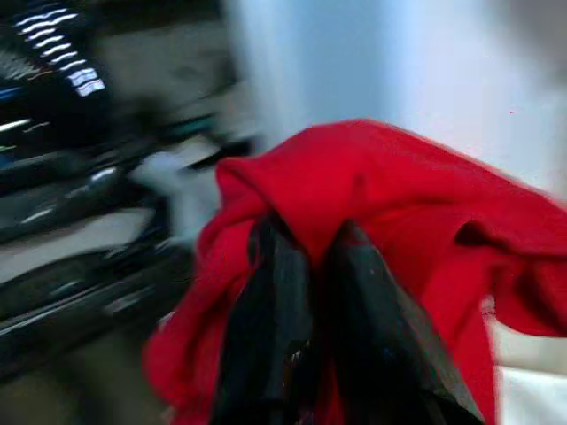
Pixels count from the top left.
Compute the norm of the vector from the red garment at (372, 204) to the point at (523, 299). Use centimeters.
It comes to 5.3 cm.
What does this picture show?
A blurry close-up shows red fabric at the dark fingers of a gripper, with dark objects on the left and a pale surface on the right.
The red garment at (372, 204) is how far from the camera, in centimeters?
9.4 cm or so.
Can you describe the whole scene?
Crumpled red fabric fills much of the middle and right of the view, with two dark gripper fingers in front of it at the bottom. The left side holds a blurred mix of dark, shiny shapes and some greyish things. The upper right background is pale white and bluish.
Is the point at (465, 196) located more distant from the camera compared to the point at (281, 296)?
yes
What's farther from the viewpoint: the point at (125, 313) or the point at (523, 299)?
It's the point at (125, 313).
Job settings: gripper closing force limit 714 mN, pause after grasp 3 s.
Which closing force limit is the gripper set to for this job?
The gripper's closing force limit is 714 mN.
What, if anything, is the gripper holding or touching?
The gripper's dark fingers appear to be holding a piece of red cloth.
